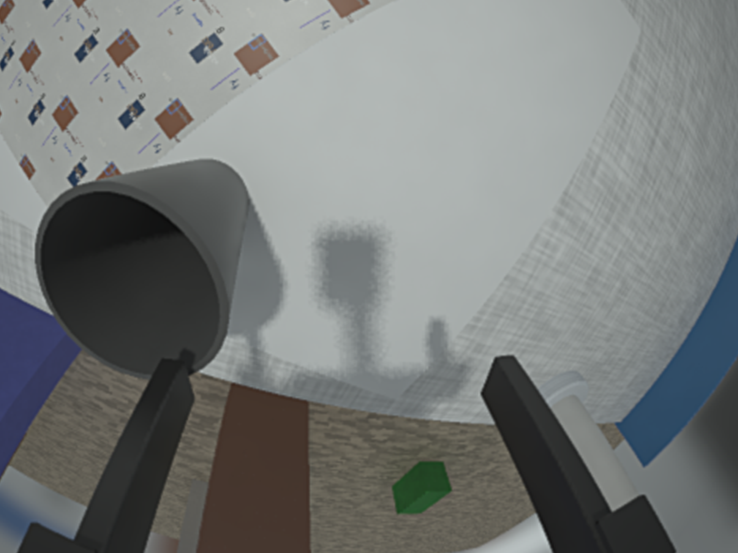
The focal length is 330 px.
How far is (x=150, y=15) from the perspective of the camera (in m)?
0.12

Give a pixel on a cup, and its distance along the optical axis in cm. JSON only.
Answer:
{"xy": [146, 264], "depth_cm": 14.0}

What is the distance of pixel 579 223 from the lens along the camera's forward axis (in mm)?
233

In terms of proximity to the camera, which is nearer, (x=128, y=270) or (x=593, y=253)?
(x=128, y=270)

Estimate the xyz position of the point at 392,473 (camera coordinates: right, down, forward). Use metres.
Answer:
(0.199, 1.314, 1.968)

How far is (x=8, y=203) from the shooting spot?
0.459 ft

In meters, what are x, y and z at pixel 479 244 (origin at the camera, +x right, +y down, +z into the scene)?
(0.078, -0.022, 0.223)

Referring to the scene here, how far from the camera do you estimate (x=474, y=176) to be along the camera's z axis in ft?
0.65

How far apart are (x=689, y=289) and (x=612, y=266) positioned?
0.809ft

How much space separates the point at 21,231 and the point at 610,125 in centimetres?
47.5

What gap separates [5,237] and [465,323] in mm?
392

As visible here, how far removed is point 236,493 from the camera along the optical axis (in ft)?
2.98

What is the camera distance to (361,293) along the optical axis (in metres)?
0.23

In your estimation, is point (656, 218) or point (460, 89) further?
point (656, 218)

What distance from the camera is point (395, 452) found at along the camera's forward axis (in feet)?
6.00

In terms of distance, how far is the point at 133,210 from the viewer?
0.430 feet

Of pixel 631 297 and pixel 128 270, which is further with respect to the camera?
pixel 631 297

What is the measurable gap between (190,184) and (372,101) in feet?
0.38
